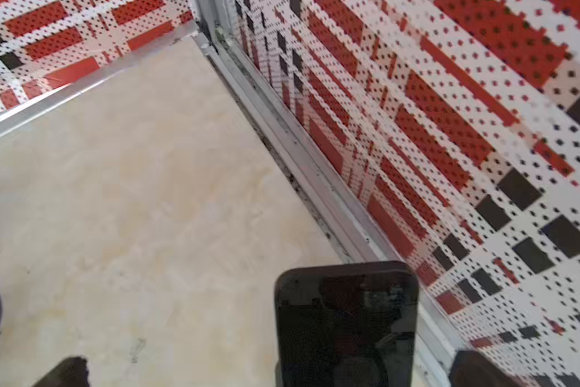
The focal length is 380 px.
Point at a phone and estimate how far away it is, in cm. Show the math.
Pixel: (343, 309)
Edges: (277, 373), (411, 371)
Span in pixels = sqrt((411 - 277)**2 + (373 - 371)**2) = 134 px
Actual span ~ 7.1 cm
Depth = focal length * actual span / span in pixels = 380 * 7.1 / 134 = 20.1 cm
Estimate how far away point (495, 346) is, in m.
0.321
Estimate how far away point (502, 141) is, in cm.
20.0
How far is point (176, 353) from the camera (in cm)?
33.4
